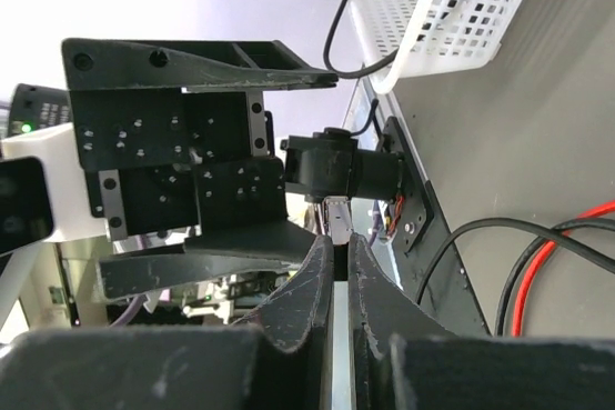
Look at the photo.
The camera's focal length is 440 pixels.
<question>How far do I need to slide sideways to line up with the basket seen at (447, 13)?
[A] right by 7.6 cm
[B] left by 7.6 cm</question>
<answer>A</answer>
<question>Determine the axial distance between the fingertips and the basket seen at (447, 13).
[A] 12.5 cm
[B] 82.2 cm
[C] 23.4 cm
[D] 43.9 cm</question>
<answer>C</answer>
